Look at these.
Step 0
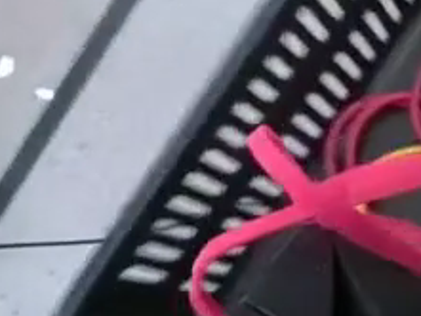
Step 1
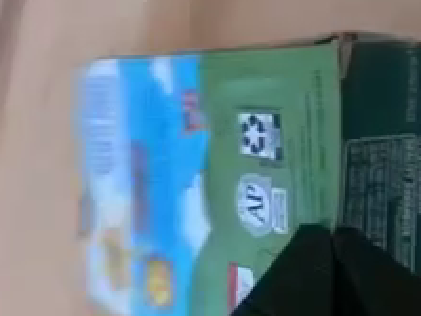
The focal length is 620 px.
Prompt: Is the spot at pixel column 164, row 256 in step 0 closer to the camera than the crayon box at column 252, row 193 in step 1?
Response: no

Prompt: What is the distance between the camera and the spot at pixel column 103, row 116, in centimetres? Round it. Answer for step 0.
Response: 150 cm

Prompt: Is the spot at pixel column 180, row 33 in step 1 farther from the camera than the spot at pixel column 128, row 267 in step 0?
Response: yes

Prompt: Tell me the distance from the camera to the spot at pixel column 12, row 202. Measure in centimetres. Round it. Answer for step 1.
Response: 22 cm

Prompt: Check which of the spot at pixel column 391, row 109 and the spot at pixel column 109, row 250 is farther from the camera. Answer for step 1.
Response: the spot at pixel column 109, row 250

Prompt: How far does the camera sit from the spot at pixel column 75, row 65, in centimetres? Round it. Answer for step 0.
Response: 158 cm

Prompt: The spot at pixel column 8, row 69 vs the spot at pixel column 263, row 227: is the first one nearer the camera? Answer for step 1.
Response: no

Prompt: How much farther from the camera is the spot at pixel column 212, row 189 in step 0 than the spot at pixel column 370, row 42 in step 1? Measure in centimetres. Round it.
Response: 6 cm

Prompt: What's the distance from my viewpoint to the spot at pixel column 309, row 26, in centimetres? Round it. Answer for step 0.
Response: 16 cm

